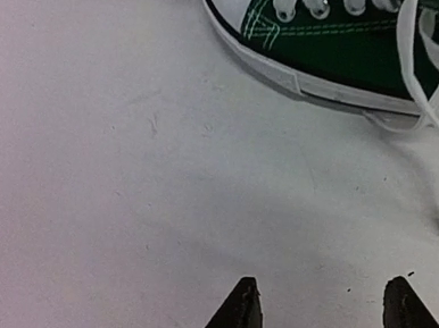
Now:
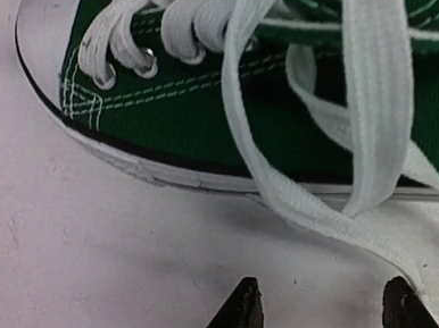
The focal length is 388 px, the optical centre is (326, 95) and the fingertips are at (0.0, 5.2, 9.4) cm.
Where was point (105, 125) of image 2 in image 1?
[277, 46]
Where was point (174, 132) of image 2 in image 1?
[331, 56]
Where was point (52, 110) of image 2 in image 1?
[230, 32]
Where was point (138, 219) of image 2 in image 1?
[272, 122]
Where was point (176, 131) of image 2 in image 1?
[332, 55]
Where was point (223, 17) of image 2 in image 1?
out of view
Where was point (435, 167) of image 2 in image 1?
out of view
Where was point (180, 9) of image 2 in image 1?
out of view
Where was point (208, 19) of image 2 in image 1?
out of view
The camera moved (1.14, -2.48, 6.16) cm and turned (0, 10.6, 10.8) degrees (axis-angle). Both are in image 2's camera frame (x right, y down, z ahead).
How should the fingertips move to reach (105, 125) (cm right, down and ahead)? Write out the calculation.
Same point in image 1: (277, 46)
Lens distortion: too large to triangulate
Estimated depth ≈ 11.0 cm
Right of the camera ≈ -7.1 cm
Down from the camera ≈ 1.0 cm
From the fingertips = (right, down, depth) - fingertips = (-7.1, 1.0, 11.0) - (0.0, 5.2, 9.4) = (-7.1, -4.2, 1.6) cm
Between the fingers? no
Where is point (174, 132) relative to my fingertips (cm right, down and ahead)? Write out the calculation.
Same point in image 1: (331, 56)
Lens distortion: too large to triangulate
Estimated depth ≈ 10.5 cm
Right of the camera ≈ -4.4 cm
Down from the camera ≈ 1.1 cm
From the fingertips = (right, down, depth) - fingertips = (-4.4, 1.1, 10.5) - (0.0, 5.2, 9.4) = (-4.4, -4.1, 1.1) cm
Between the fingers? no
